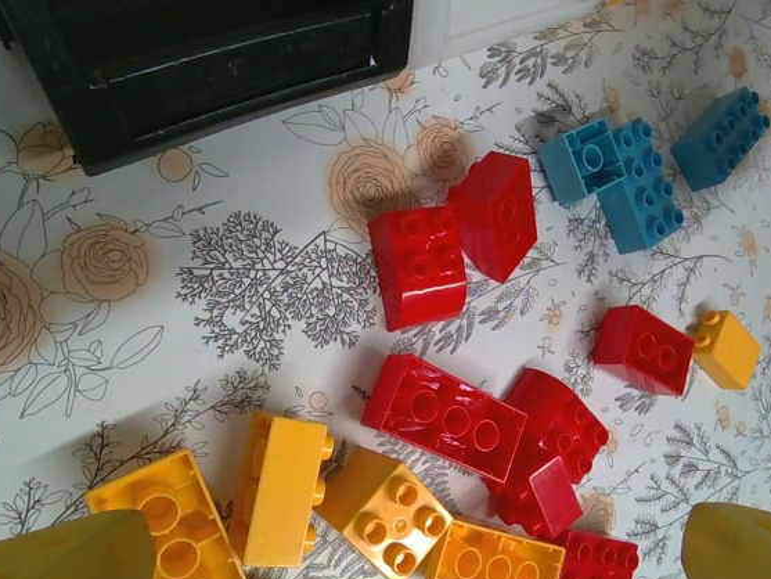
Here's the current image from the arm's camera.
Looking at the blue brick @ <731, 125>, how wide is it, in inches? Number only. 1.4
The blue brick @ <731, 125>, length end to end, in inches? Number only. 2.4
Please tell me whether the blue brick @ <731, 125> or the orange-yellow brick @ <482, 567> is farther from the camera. blue brick
